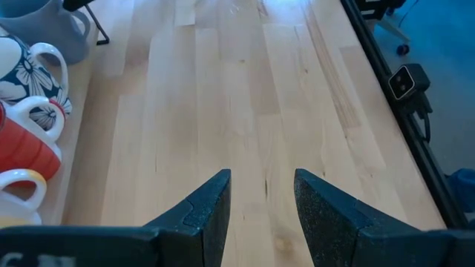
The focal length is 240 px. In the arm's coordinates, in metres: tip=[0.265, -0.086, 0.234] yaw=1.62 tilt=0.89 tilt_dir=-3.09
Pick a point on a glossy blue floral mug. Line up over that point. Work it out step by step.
Glossy blue floral mug: pixel (27, 80)
Going straight down, the gripper lands at: (250, 244)
Error right in the image ≈ -0.262 m
Error up in the image ≈ 0.161 m
Image right, in the arm's axes = (cos(yaw), sin(yaw)) = (cos(1.62), sin(1.62)) = (-0.049, 0.999)
Image up, in the arm's axes = (-sin(yaw), cos(yaw)) = (-0.999, -0.049)
Move = error right × image right + error up × image up = -0.262 × (-0.049, 0.999) + 0.161 × (-0.999, -0.049) = (-0.148, -0.270) m
New position = tip + move = (0.265, -0.086) + (-0.148, -0.270) = (0.117, -0.356) m
Length of the move = √((-0.148)² + (-0.270)²) = 0.308 m
Lined up before moving (within 0.02 m)? 0.308 ≥ 0.02, so no
